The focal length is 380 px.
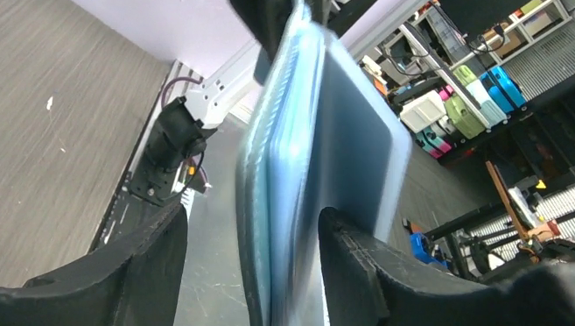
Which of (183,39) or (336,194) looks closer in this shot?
(336,194)

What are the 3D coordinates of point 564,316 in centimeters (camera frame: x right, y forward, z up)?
(2.5, 3.6, -1.4)

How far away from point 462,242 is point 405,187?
2.311ft

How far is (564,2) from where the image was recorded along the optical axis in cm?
443.8

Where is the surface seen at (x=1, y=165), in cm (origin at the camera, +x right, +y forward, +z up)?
(-38.7, 47.7, -0.3)

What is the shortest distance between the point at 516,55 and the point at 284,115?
538.5cm

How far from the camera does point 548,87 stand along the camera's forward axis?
4.427m

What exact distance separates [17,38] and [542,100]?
5.028m

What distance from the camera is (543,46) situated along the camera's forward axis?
4.484m

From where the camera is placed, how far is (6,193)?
464 millimetres

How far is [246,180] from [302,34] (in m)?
0.053

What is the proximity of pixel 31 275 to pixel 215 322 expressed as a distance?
0.897ft

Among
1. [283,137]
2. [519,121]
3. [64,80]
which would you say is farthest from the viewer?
[519,121]

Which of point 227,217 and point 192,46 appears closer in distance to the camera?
point 227,217

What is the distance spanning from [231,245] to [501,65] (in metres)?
4.900

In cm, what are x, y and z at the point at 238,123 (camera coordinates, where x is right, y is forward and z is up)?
(-12.2, 92.5, 9.8)

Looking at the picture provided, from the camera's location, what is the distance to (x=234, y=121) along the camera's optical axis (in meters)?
0.916

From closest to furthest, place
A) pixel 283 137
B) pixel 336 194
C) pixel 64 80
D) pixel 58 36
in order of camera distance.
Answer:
pixel 283 137
pixel 336 194
pixel 64 80
pixel 58 36

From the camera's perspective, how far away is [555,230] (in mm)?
2450

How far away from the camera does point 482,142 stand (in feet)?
14.773

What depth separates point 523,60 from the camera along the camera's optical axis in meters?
4.566

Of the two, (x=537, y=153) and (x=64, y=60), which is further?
(x=537, y=153)

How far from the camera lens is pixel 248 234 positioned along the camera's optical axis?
0.306 feet
